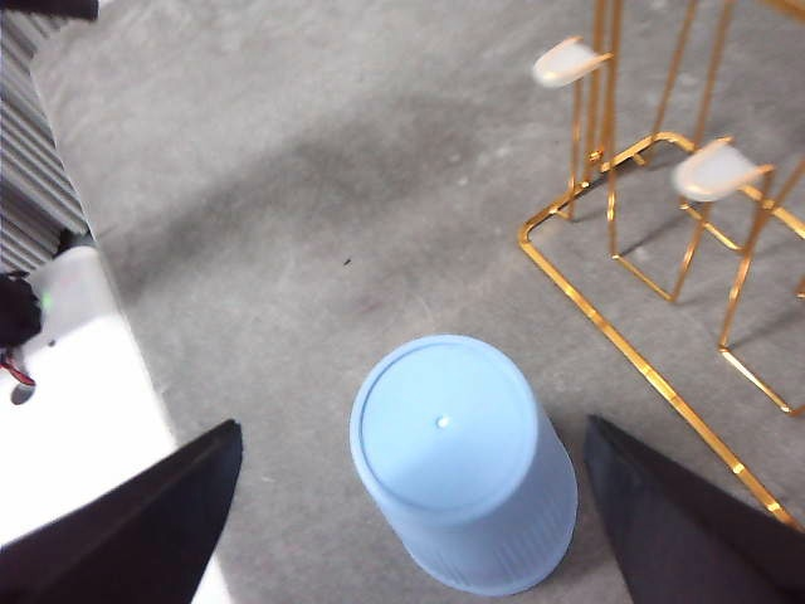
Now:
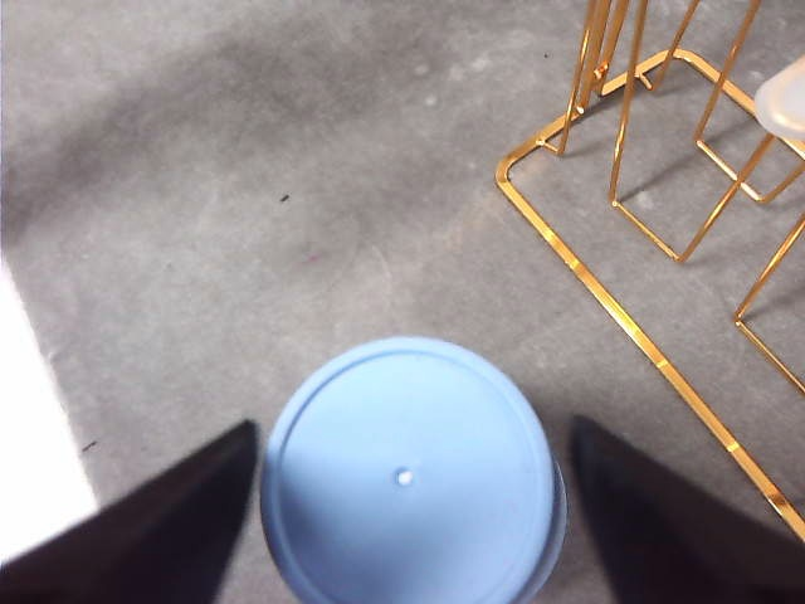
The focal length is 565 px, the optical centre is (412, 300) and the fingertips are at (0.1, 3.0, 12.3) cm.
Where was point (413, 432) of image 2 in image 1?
[450, 394]
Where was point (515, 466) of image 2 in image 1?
[512, 411]
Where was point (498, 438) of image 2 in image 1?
[500, 394]
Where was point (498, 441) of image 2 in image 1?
[500, 395]
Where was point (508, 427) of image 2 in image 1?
[507, 387]
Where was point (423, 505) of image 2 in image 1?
[453, 437]
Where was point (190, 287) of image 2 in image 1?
[273, 334]
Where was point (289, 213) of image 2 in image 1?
[351, 273]
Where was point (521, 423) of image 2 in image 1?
[516, 385]
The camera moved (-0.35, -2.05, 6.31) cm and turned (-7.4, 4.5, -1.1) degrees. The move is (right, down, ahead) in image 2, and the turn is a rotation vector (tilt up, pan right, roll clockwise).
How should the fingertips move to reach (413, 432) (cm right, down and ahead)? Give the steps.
In image 1: (450, 394)
Lens distortion: small
Corrected for the turn = (450, 394) rotated by (7.4, -4.5, 1.1) degrees = (404, 320)
Parallax in y = 320 - 432 = -112 px
Pixels from centre = 320 - 300 = 20 px
Depth = (focal length * move down - pixels from centre * move ahead) / parallax = (565 * (-2.05) - 20 * 6.31) / (-112) = (-1158.25 - 126.2) / (-112) = -1284.45 / (-112) = 11.5 cm
Right of the camera = (x - centre x) * depth / focal length = (413 - 412) * 11.5 / 565 = 0.0 cm
Down from the camera = (y - centre y) * depth / focal length = (432 - 300) * 11.5 / 565 = 2.7 cm
Offset = (right, down, depth) - fingertips = (0.0, 2.7, 11.5) - (0.1, 3.0, 12.3) = (-0.1, -0.3, -0.8) cm
Between the fingers? yes
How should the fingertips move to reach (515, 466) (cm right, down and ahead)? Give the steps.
In image 1: (512, 411)
Lens distortion: small
Corrected for the turn = (512, 411) rotated by (7.4, -4.5, 1.1) degrees = (464, 337)
Parallax in y = 337 - 466 = -129 px
Pixels from centre = 337 - 300 = 37 px
Depth = (focal length * move down - pixels from centre * move ahead) / parallax = (565 * (-2.05) - 37 * 6.31) / (-129) = (-1158.25 - 233.47) / (-129) = -1391.72 / (-129) = 10.8 cm
Right of the camera = (x - centre x) * depth / focal length = (515 - 412) * 10.8 / 565 = 2.0 cm
Down from the camera = (y - centre y) * depth / focal length = (466 - 300) * 10.8 / 565 = 3.2 cm
Offset = (right, down, depth) - fingertips = (2.0, 3.2, 10.8) - (0.1, 3.0, 12.3) = (1.9, 0.2, -1.5) cm
Between the fingers? yes
